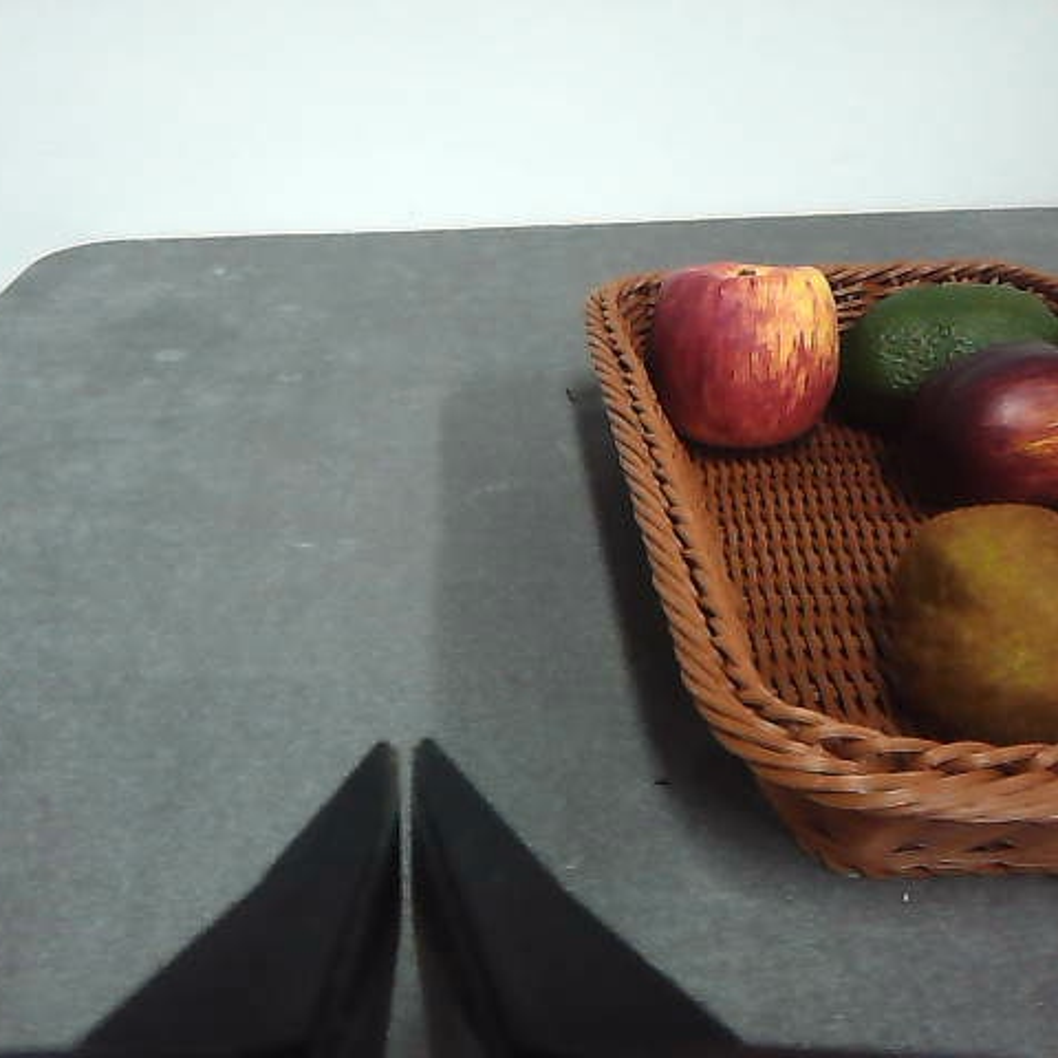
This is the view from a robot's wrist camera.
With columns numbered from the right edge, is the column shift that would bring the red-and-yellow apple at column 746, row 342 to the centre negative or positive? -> positive
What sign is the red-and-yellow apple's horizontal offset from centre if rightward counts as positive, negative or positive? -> positive
